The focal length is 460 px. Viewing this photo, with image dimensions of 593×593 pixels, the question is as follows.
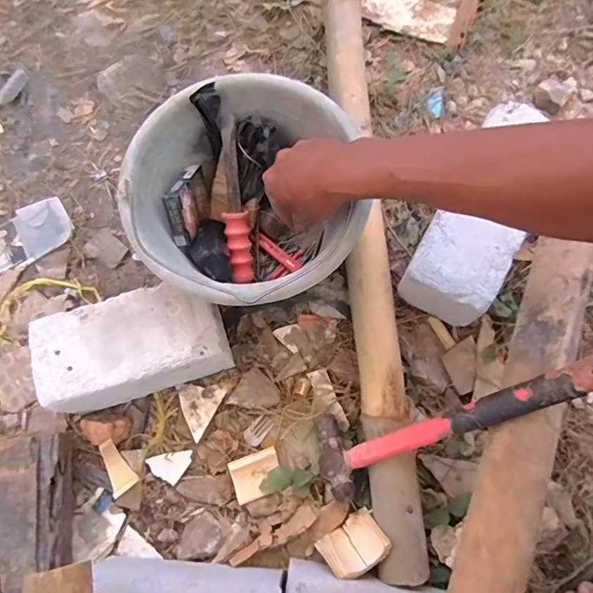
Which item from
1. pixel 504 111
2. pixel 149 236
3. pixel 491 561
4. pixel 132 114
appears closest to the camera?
pixel 491 561

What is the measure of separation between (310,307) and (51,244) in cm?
36.2

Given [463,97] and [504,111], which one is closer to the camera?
[504,111]

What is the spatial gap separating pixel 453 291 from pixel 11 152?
64.7 centimetres

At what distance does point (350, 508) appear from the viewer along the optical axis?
528 mm

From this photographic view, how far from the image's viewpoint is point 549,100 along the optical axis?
0.667 meters

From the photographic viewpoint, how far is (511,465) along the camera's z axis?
41.5 centimetres

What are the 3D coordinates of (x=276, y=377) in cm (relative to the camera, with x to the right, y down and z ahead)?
(-2.6, 10.3, 58.6)

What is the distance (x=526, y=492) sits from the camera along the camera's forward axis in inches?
15.99

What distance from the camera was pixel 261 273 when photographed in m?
0.610

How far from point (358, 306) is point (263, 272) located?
0.450ft

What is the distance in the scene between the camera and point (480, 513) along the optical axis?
0.409 m

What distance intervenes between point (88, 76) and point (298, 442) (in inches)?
24.18

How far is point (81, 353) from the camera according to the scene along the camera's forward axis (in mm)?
491

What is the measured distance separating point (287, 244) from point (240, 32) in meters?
0.356

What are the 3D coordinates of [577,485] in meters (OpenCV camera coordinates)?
(0.328, 0.220, 0.535)

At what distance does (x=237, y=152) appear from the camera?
546 millimetres

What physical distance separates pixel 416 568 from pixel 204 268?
393mm

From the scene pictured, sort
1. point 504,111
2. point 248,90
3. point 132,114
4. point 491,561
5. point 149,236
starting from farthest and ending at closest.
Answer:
point 132,114 → point 504,111 → point 248,90 → point 149,236 → point 491,561

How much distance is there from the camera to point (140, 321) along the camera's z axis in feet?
1.638

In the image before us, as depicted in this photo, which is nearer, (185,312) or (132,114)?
(185,312)

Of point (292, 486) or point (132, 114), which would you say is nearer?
point (292, 486)

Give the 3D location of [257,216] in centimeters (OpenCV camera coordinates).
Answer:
(-5.0, -10.2, 58.5)
